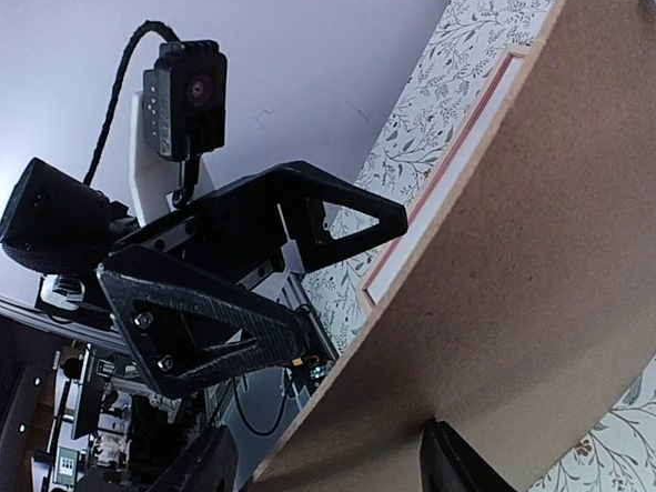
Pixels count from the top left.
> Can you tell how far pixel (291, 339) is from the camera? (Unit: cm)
11cm
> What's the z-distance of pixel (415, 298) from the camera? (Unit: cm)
8cm
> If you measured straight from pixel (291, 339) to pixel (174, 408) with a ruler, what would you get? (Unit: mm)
1471mm
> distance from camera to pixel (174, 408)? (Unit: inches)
52in
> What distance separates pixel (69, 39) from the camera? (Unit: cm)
48cm
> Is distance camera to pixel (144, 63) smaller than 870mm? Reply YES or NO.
YES
